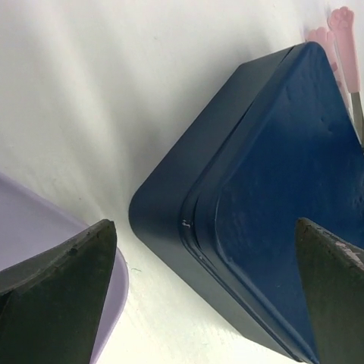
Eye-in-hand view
- Relative to the hand, does the box near x=277, y=205 fall on the left or right?
- right
- Quick one: depth of the box near x=277, y=205? Roughly is fine.
- 8in
